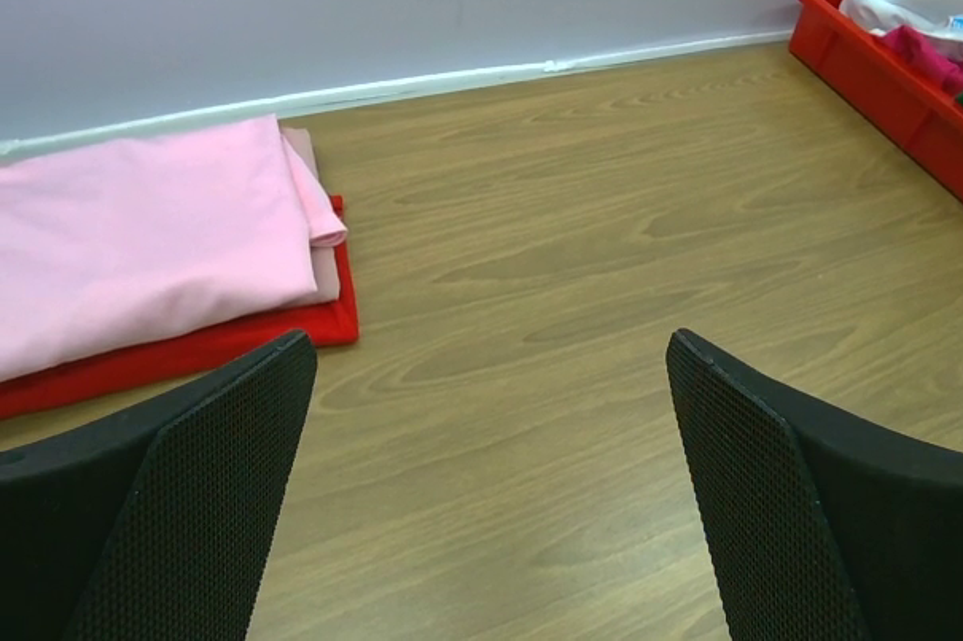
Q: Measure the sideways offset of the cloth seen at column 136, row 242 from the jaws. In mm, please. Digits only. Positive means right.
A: -246
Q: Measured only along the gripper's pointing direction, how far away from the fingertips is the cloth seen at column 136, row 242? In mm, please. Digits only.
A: 197
